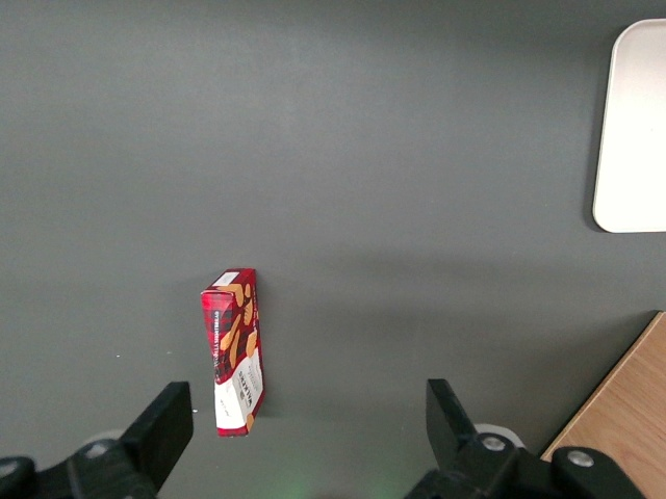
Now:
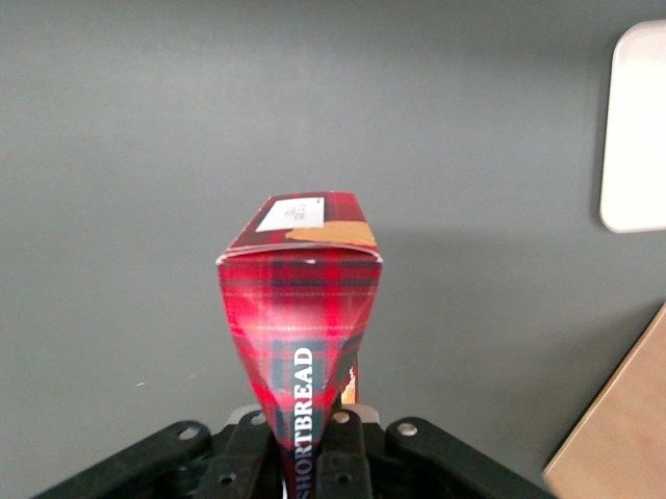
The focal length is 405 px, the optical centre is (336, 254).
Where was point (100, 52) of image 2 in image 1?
[95, 21]
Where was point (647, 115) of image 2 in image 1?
[646, 115]
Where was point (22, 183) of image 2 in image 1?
[13, 147]
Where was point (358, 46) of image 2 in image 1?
[350, 28]
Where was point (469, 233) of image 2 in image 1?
[455, 226]
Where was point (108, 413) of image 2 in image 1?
[84, 384]
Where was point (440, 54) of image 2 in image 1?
[433, 41]
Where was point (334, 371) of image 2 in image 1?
moved
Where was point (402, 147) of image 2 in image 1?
[390, 133]
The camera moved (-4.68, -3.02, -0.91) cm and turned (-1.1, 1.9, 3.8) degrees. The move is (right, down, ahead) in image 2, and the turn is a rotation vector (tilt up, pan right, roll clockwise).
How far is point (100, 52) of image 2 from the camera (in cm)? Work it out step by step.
Same point in image 1: (95, 21)
Lens distortion: small
Corrected for the turn = (95, 21) rotated by (1.1, -1.9, -3.8) degrees = (58, 23)
Disparity in x = 58 − 100 = -42 px
Pixels from centre = 58 − 336 = -278 px
Depth = (focal length × move right − pixels from centre × move ahead) ÷ disparity = (405 × (-4.68) − (-278) × (-0.91)) ÷ (-42) = (-1895.4 − 252.98) ÷ (-42) = -2148.38 ÷ (-42) = 51.2 cm
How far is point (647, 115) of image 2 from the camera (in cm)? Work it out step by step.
Same point in image 1: (646, 115)
Lens distortion: small
Corrected for the turn = (646, 115) rotated by (1.1, -1.9, -3.8) degrees = (617, 90)
Disparity in x = 617 − 647 = -30 px
Pixels from centre = 617 − 336 = 281 px
Depth = (focal length × move right − pixels from centre × move ahead) ÷ disparity = (405 × (-4.68) − 281 × (-0.91)) ÷ (-30) = (-1895.4 − (-255.71)) ÷ (-30) = -1639.69 ÷ (-30) = 54.7 cm
